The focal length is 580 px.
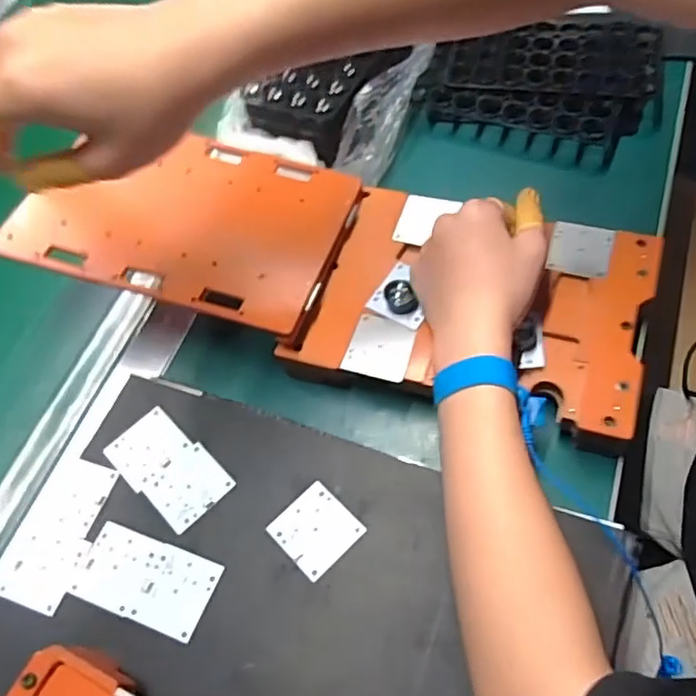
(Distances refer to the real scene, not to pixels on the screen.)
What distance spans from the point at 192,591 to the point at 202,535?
0.112 feet

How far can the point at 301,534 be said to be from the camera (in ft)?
1.170

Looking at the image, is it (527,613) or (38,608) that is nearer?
(527,613)

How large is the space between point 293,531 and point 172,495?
0.285 ft

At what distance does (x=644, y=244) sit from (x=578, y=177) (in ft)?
0.385

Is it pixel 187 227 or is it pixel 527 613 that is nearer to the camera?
pixel 527 613

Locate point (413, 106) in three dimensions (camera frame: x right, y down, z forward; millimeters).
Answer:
(62, -221, 550)

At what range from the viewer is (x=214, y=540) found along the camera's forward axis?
0.364 metres

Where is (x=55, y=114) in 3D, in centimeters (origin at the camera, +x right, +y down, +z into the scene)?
(-13.7, -10.9, 30.0)

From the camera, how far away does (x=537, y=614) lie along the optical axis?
26.9 cm

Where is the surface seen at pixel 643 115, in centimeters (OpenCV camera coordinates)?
(26.9, -21.0, 51.9)

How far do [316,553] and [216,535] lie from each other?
2.61 inches

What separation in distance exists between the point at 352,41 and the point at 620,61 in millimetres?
331

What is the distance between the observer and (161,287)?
420mm

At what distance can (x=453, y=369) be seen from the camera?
1.121ft

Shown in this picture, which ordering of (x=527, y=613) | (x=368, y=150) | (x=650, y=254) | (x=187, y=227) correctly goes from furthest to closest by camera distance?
1. (x=368, y=150)
2. (x=187, y=227)
3. (x=650, y=254)
4. (x=527, y=613)

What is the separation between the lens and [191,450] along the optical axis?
0.400 meters

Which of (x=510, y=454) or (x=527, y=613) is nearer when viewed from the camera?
(x=527, y=613)

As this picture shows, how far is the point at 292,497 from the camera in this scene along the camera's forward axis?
1.214 ft

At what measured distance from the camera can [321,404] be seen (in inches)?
16.92

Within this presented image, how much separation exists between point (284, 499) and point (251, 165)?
10.71 inches

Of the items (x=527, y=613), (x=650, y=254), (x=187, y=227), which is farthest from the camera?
(x=187, y=227)

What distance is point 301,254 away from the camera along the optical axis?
1.450 ft
